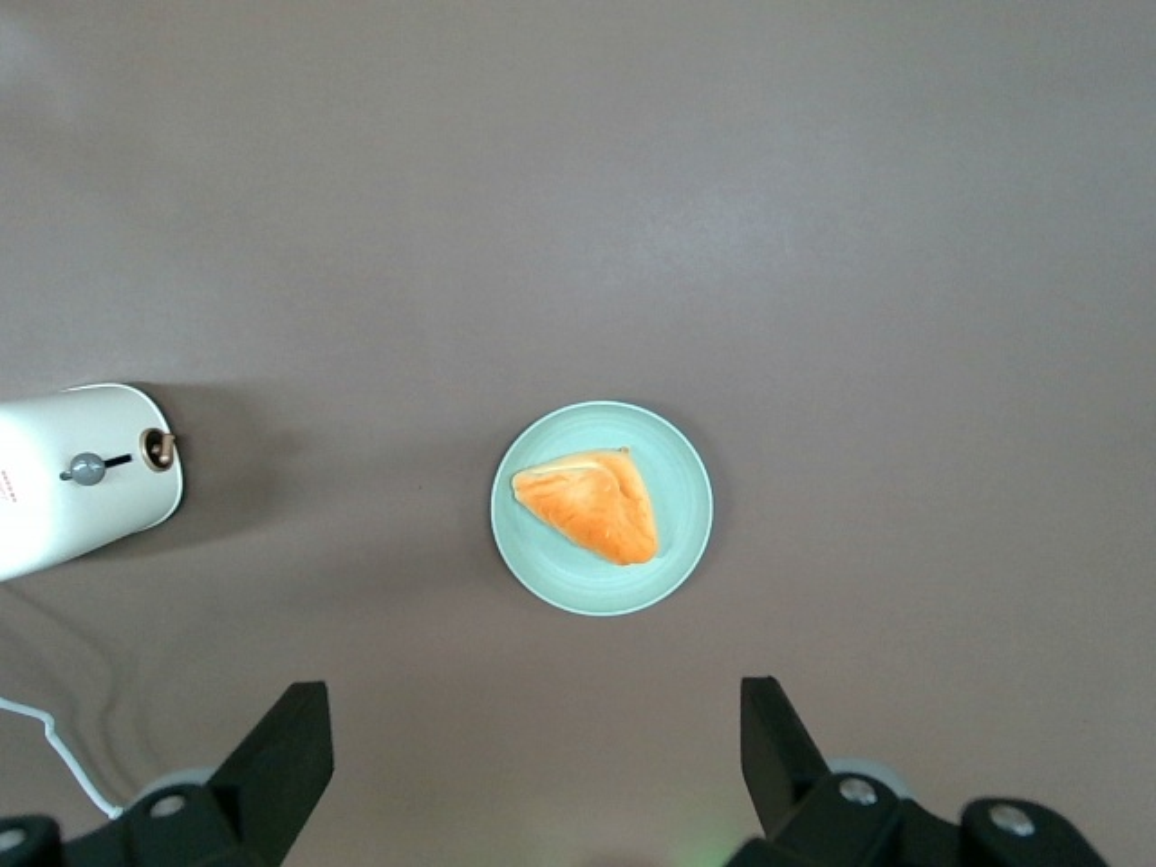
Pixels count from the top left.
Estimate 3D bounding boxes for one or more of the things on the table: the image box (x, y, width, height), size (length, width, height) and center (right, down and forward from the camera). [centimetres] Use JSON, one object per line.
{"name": "light green plate", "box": [491, 401, 222, 215], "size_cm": [19.7, 19.3, 1.5], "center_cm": [2.2, 6.9, 63.9]}

